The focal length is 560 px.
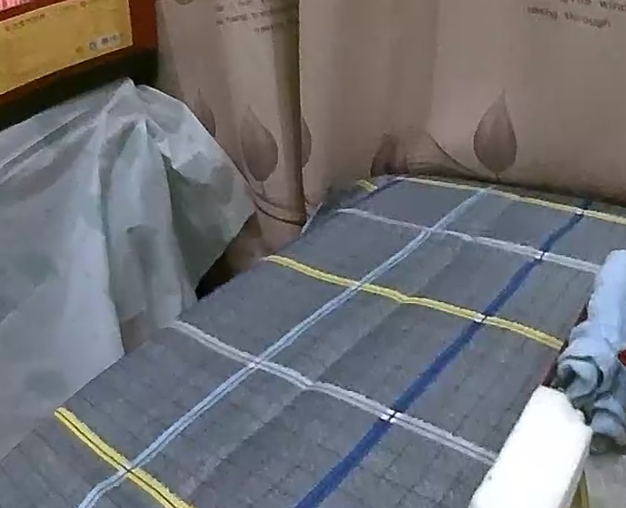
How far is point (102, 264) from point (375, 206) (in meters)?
0.411

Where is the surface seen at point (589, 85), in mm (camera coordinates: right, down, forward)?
(237, -167, 450)

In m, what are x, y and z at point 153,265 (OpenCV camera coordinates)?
(-0.246, 0.008, 0.840)

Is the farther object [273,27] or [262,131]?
[262,131]

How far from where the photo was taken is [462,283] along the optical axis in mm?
405

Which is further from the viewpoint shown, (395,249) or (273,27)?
(273,27)

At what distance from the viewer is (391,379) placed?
319mm

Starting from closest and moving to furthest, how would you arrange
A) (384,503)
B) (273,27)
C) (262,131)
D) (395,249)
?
(384,503)
(395,249)
(273,27)
(262,131)

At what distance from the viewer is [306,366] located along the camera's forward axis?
34.4 centimetres

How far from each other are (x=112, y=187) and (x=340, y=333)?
0.544 meters

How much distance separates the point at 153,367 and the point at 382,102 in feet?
1.302

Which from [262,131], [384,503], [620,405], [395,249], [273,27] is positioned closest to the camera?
[620,405]

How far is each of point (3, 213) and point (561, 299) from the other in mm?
681

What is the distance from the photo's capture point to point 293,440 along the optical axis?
0.938 feet

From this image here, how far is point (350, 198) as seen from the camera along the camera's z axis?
2.017 feet

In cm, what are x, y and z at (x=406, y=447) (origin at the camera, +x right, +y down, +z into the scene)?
(4.7, 9.8, 26.7)

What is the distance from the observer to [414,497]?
23.8 centimetres

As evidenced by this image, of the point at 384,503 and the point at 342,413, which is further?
the point at 342,413

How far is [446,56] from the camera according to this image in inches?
22.34

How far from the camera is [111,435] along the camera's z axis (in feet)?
1.028

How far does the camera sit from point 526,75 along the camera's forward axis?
0.492 m

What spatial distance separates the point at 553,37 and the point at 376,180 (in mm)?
264

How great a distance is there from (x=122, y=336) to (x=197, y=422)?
1.759ft
